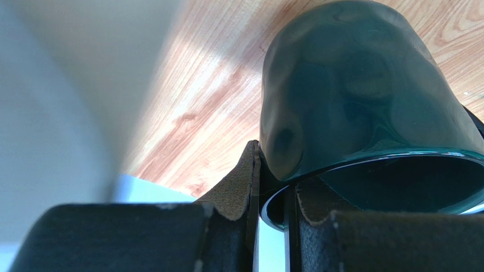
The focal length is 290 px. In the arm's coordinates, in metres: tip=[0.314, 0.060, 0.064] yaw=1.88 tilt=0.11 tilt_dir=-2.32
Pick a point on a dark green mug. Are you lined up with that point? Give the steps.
Dark green mug: pixel (364, 104)
Where the gripper would land: (281, 81)
Error right in the picture ≈ 0.032 m
Error up in the picture ≈ 0.051 m (as if seen from straight overhead; perspective puts the point's pixel below the landing spot)
Picture right, in the arm's axes = (cos(yaw), sin(yaw)) = (cos(1.88), sin(1.88)) = (-0.304, 0.953)
Picture up, in the arm's axes = (-sin(yaw), cos(yaw)) = (-0.953, -0.304)
Move = error right × picture right + error up × picture up = 0.032 × (-0.304, 0.953) + 0.051 × (-0.953, -0.304) = (-0.058, 0.015) m
New position = tip + move = (0.314, 0.060) + (-0.058, 0.015) = (0.256, 0.075) m
Length of the move = √((-0.058)² + 0.015²) = 0.060 m
Lined up (within 0.02 m)? 0.060 ≥ 0.02, so no
